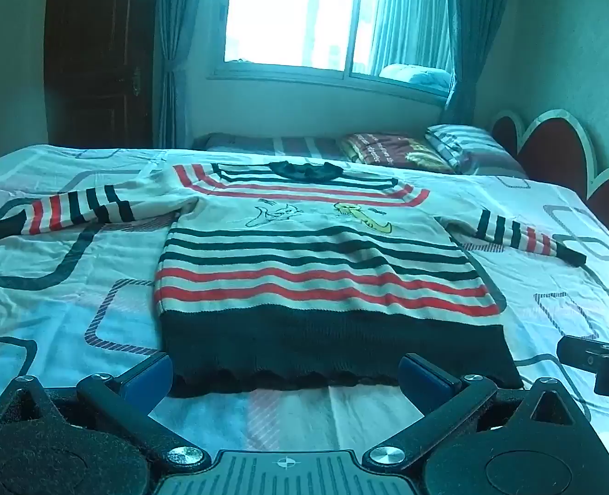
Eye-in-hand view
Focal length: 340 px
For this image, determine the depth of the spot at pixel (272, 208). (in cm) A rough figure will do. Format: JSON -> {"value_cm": 58}
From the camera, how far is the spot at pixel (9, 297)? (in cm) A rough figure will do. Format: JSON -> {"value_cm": 30}
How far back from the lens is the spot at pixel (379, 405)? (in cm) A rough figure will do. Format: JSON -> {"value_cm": 28}
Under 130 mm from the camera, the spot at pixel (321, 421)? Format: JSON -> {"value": false}
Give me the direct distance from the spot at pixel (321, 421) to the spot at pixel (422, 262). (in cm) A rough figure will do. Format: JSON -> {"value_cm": 30}
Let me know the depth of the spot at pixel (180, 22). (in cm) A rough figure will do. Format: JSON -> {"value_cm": 156}
